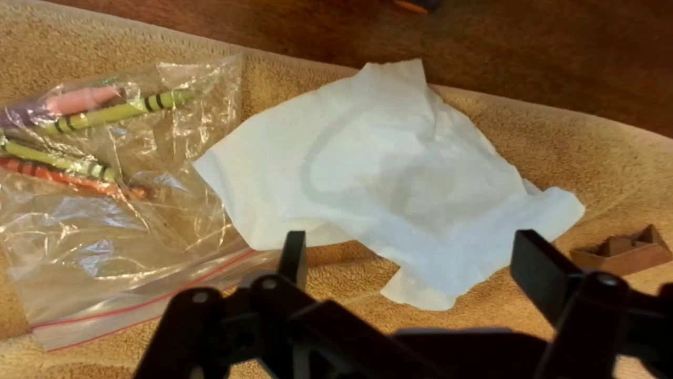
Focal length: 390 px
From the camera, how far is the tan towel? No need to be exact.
The tan towel lies at roughly 10 in from the camera.

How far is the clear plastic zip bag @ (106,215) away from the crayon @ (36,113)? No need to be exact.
As the crow flies, the clear plastic zip bag @ (106,215) to the crayon @ (36,113) is 3 in.

